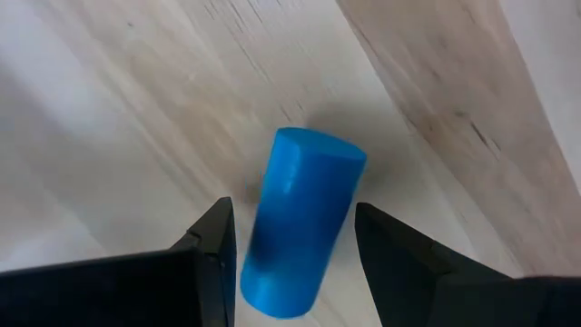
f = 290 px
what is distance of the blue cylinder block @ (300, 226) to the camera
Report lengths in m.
That's 0.091 meters.

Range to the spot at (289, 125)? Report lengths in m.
The depth is 0.110 meters.

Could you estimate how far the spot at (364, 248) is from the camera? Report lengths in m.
It's about 0.097 meters away.

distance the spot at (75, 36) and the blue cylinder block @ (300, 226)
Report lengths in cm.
I get 10.2 centimeters.

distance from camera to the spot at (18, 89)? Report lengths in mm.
Roughly 109 millimeters from the viewpoint.

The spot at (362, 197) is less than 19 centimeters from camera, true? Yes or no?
Yes.

